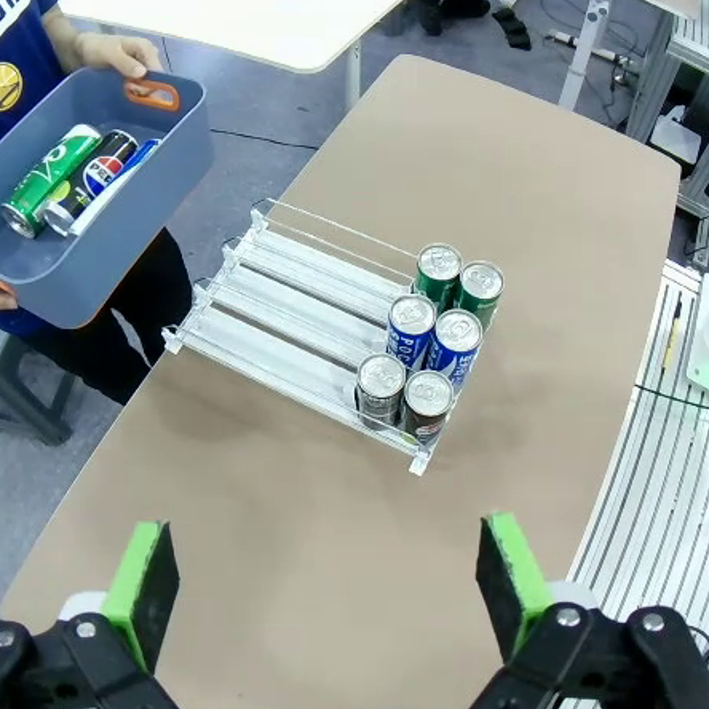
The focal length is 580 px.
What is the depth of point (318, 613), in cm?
61.1
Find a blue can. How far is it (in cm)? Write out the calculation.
Position in the image: (459, 328)
Edges: (444, 372), (466, 312)
Apparent size = √((466 - 444)² + (372 - 312)²) = 64 px
Actual size ≈ 7.1 cm
Depth = focal length · actual size / apparent size = 580 · 7.1 / 64 = 64.3 cm
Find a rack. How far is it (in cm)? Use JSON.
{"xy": [291, 313], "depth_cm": 77.6}
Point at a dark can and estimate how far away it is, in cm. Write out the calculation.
Position in the image: (430, 392)
Edges: (404, 407), (451, 407)
Apparent size = 451 - 404 = 47 px
Actual size ≈ 4.9 cm
Depth = focal length · actual size / apparent size = 580 · 4.9 / 47 = 60.5 cm
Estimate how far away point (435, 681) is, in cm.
56.9
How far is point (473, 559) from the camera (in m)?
0.631
